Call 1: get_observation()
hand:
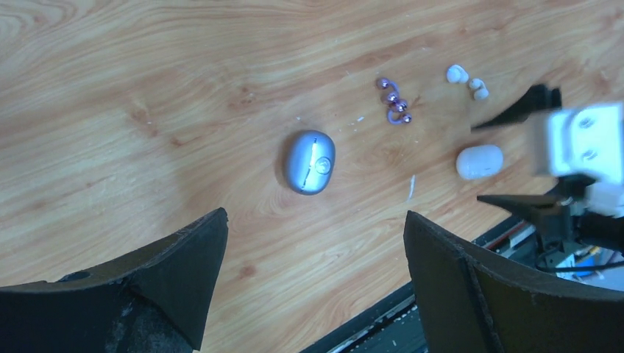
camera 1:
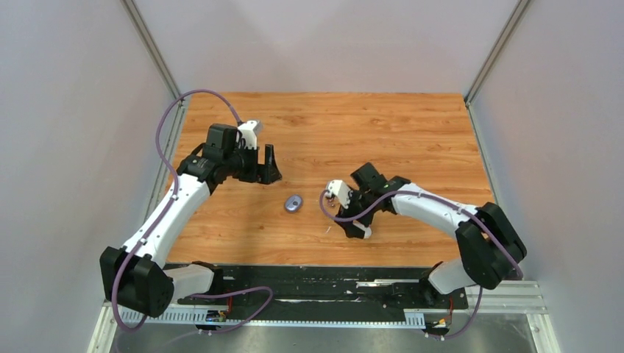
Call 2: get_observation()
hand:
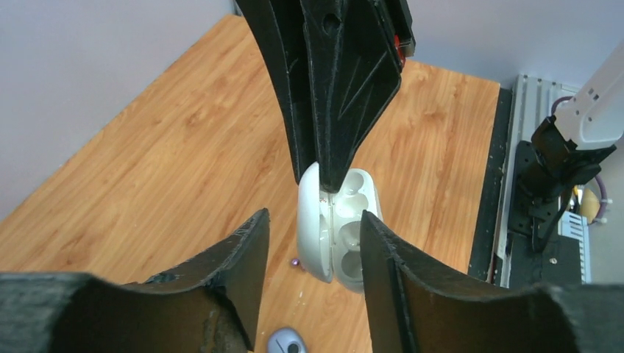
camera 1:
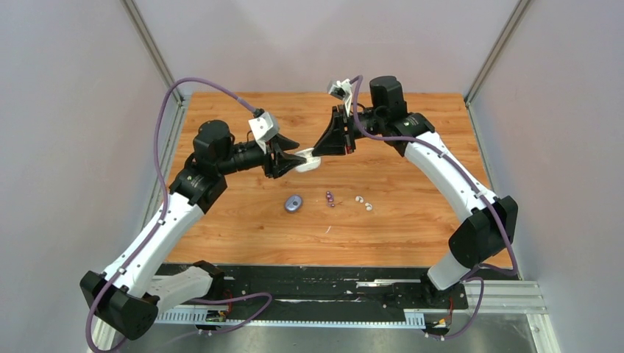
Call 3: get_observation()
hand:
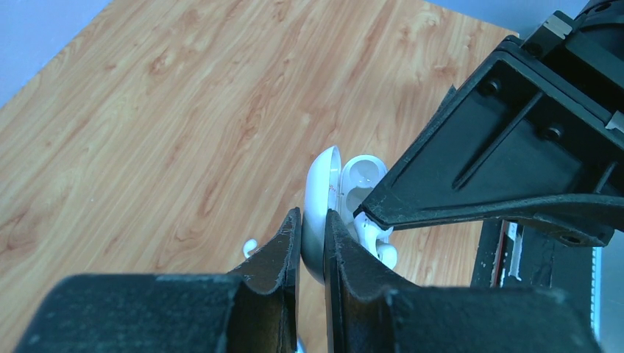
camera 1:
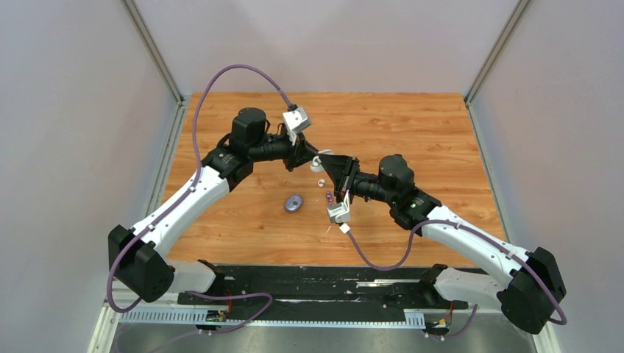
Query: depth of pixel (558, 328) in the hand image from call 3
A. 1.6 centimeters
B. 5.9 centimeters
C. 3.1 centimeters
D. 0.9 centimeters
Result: C.
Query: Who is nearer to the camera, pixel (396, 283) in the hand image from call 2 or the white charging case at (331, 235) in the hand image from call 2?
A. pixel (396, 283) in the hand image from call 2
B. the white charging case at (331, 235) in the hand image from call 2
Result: A.
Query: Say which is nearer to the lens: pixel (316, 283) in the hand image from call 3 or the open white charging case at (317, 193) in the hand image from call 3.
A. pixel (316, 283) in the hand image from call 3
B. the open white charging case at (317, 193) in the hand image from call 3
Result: B.
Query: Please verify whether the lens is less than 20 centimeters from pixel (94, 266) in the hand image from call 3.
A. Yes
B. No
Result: B.
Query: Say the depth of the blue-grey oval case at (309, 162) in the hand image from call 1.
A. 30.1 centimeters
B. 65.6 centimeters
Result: A.
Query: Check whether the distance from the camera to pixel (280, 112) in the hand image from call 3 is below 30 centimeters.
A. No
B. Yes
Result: A.
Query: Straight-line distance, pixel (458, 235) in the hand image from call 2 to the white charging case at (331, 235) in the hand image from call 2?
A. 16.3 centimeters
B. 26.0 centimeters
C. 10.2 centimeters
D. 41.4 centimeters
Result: D.
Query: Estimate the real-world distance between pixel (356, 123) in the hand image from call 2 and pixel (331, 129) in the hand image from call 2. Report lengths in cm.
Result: 2.1 centimeters
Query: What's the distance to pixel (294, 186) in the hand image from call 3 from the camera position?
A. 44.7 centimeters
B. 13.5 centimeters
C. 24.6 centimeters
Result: A.
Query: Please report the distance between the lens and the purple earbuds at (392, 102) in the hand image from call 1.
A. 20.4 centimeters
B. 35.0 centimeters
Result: B.
